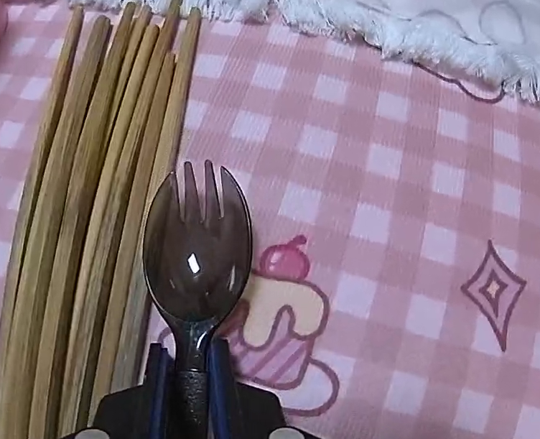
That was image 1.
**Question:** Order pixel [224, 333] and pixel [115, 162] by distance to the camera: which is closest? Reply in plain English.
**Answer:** Pixel [224, 333] and pixel [115, 162] differ in depth, and the closer of them is pixel [224, 333].

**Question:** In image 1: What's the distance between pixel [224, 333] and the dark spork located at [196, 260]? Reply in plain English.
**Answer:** Measured in 3D, the distance from pixel [224, 333] to the dark spork located at [196, 260] is 23 mm.

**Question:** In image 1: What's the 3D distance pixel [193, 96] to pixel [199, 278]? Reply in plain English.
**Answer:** The real-world distance between pixel [193, 96] and pixel [199, 278] is approximately 73 mm.

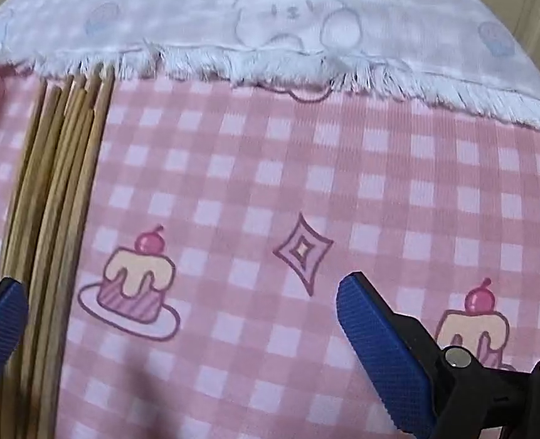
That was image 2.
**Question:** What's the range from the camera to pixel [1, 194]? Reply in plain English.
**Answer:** In this image, the depth of pixel [1, 194] is roughly 199 mm.

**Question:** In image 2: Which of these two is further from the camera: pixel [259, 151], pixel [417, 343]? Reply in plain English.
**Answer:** Of the pair pixel [259, 151] and pixel [417, 343], the one farther out is pixel [259, 151].

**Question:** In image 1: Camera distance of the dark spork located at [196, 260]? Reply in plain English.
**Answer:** In camera coordinates, the dark spork located at [196, 260] has a depth of 127 mm.

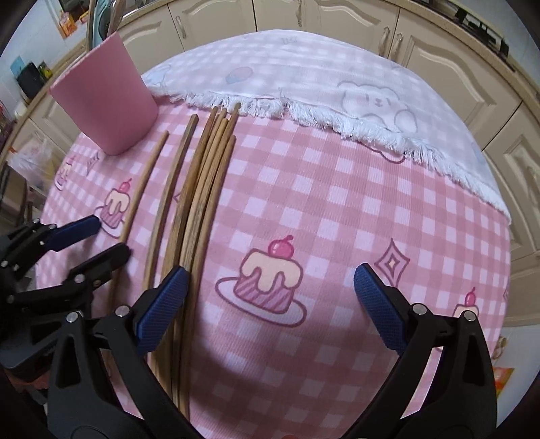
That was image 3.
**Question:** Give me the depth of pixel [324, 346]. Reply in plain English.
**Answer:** The camera is separated from pixel [324, 346] by 97 mm.

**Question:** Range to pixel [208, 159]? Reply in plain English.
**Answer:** From where the picture was taken, pixel [208, 159] is about 146 mm away.

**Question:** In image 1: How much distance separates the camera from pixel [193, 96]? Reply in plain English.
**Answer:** Along the camera's viewing axis, pixel [193, 96] is 161 mm out.

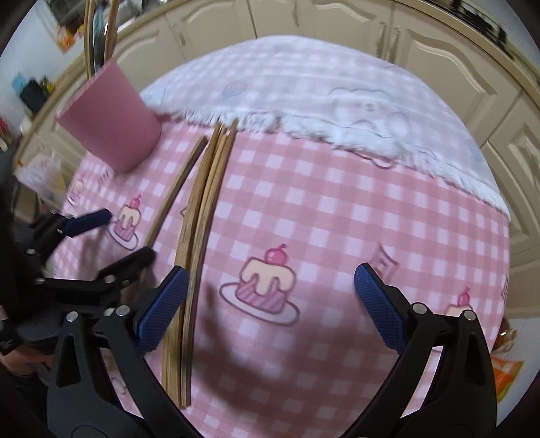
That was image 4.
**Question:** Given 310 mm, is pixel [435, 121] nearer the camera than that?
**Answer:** Yes

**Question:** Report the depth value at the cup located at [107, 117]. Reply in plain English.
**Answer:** From the viewpoint of this photo, the cup located at [107, 117] is 130 mm away.

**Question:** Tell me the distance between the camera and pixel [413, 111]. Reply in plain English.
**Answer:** From where the picture was taken, pixel [413, 111] is about 159 mm away.

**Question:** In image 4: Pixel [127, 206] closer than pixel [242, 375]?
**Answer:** No

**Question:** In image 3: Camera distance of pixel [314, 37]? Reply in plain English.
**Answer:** The picture puts pixel [314, 37] at a depth of 220 mm.

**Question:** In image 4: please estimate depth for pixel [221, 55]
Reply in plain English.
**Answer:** The distance from the camera to pixel [221, 55] is 250 mm.

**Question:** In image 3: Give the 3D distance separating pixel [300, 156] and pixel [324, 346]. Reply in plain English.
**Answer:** The segment joining pixel [300, 156] and pixel [324, 346] has a length of 125 mm.

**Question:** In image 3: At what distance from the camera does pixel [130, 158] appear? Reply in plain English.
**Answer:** The distance between the lens and pixel [130, 158] is 163 mm.

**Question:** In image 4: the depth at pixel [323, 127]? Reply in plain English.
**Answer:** From where the picture was taken, pixel [323, 127] is about 161 mm away.

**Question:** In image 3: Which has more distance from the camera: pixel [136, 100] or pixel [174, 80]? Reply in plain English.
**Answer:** Of pixel [174, 80] and pixel [136, 100], the one with the larger depth is pixel [174, 80].

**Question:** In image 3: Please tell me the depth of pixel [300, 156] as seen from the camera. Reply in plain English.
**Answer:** Relative to the camera, pixel [300, 156] sits at a depth of 145 mm.

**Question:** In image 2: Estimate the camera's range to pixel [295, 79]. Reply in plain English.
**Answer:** From the lens, pixel [295, 79] is about 193 mm away.

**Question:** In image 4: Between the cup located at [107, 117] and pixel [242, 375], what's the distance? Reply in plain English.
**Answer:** A string stretched from the cup located at [107, 117] to pixel [242, 375] would measure 234 mm.

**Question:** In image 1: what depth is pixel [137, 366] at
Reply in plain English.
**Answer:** Pixel [137, 366] is at a depth of 123 mm.

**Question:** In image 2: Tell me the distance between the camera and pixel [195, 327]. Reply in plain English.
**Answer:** Pixel [195, 327] has a depth from the camera of 161 mm.

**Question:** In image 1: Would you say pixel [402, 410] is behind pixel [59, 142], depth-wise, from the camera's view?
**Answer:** No

